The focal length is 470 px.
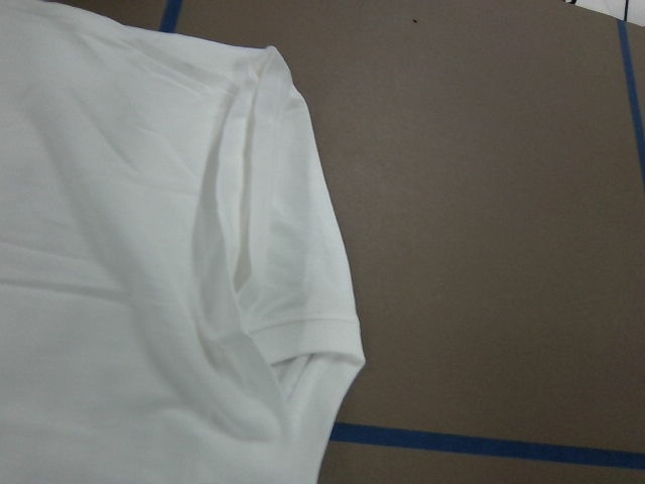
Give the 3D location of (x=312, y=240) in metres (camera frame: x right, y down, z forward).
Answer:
(-0.007, 0.000, 0.298)

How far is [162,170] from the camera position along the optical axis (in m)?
0.292

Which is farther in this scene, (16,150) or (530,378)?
(530,378)

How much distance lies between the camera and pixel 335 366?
273mm

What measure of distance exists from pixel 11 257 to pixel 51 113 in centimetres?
9.4

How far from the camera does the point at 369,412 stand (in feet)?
0.889

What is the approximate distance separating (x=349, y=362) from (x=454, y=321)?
78 millimetres

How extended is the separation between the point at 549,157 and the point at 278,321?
258 mm

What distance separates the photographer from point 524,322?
31.6 centimetres

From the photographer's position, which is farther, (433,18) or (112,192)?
(433,18)

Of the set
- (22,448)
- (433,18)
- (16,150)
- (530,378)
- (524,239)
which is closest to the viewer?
(22,448)

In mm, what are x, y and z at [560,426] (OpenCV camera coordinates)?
(151, 118, 296)

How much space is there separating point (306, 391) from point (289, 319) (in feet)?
0.138

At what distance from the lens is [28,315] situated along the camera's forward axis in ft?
0.800

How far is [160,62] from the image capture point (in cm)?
31.2

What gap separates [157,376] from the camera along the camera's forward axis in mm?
248

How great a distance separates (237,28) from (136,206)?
15.8cm

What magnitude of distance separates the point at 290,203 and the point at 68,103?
0.152m

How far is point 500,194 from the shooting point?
35.0cm

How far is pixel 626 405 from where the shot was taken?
12.31 inches

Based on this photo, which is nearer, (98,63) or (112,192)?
(112,192)

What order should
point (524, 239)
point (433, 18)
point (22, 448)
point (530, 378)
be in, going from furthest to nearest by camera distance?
point (433, 18) → point (524, 239) → point (530, 378) → point (22, 448)

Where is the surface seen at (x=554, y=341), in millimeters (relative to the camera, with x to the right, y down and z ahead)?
(157, 69, 316)
